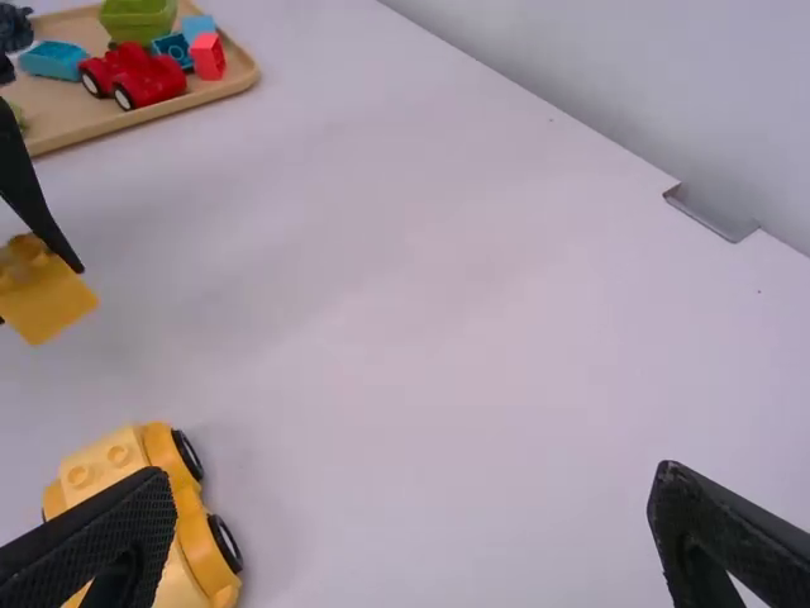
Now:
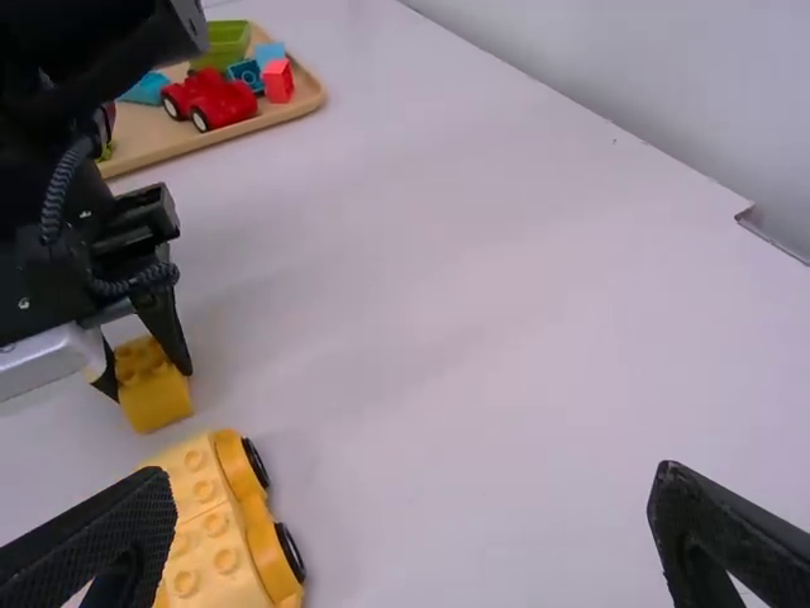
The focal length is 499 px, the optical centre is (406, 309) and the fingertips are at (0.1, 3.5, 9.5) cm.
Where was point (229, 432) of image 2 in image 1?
[158, 425]
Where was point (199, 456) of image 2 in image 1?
[124, 451]
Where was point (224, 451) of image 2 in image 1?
[152, 445]
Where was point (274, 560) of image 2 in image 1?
[207, 553]
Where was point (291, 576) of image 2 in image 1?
[226, 569]
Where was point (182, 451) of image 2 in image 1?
[106, 447]
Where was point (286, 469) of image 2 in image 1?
[220, 459]
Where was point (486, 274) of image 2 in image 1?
[428, 253]
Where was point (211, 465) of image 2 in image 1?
[138, 459]
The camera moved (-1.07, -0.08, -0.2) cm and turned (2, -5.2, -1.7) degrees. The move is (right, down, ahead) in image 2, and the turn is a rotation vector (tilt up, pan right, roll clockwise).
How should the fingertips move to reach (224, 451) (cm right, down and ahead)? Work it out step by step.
Same point in image 1: (152, 445)
Lens distortion: small, but the shift is too small to rely on once the turn is undone
Depth ~ 23.0 cm
Right of the camera = (x - centre x) * depth / focal length = (224 - 406) * 23.0 / 499 = -8.4 cm
Down from the camera = (y - centre y) * depth / focal length = (451 - 309) * 23.0 / 499 = 6.5 cm
From the fingertips = (right, down, depth) - fingertips = (-8.4, 6.5, 23.0) - (0.1, 3.5, 9.5) = (-8.5, 3.0, 13.5) cm
Would closing now pinch that exact spot? no
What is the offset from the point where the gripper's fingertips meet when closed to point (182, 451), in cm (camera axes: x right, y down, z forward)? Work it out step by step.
Same point in image 1: (106, 447)
Lens distortion: small, but the shift is too small to rely on once the turn is undone
Depth ~ 22.3 cm
Right of the camera = (x - centre x) * depth / focal length = (182 - 406) * 22.3 / 499 = -10.0 cm
Down from the camera = (y - centre y) * depth / focal length = (451 - 309) * 22.3 / 499 = 6.3 cm
From the fingertips = (right, down, depth) - fingertips = (-10.0, 6.3, 22.3) - (0.1, 3.5, 9.5) = (-10.1, 2.8, 12.8) cm
Would closing now pinch that exact spot? no
